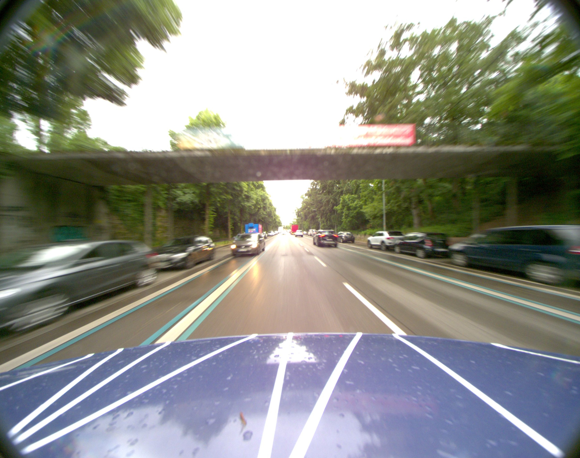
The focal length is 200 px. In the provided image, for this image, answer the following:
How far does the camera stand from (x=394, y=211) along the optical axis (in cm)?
2206

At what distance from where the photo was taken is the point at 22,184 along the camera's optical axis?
963 cm

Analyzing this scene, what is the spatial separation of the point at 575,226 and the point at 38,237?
26252 millimetres

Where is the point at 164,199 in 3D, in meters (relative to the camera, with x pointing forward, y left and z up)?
(21.64, 13.45, 3.37)

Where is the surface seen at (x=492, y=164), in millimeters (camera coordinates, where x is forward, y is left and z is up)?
(10371, -10262, 3413)

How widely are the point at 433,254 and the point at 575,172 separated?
34.1 ft

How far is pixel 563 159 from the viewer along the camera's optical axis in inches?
356

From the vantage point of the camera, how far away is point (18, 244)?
948 centimetres

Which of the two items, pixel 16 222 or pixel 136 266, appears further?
pixel 16 222

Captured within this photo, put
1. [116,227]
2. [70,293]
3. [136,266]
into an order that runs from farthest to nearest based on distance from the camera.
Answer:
1. [116,227]
2. [136,266]
3. [70,293]

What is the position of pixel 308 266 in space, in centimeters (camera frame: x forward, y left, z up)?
(914, -76, -159)

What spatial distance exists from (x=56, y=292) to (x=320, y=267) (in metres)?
7.65

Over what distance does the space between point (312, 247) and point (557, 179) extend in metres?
17.5

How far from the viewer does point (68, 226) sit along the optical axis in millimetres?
11340

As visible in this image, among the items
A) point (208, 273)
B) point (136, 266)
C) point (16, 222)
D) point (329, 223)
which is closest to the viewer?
point (136, 266)

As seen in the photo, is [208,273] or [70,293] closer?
[70,293]

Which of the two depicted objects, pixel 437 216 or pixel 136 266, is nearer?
pixel 136 266

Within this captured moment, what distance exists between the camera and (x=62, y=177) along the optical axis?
10.6 metres

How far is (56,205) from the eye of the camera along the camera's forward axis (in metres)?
10.7

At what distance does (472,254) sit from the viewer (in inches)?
319

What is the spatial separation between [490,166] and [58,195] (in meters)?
22.8

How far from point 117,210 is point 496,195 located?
2905 cm

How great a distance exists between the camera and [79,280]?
4.10 metres
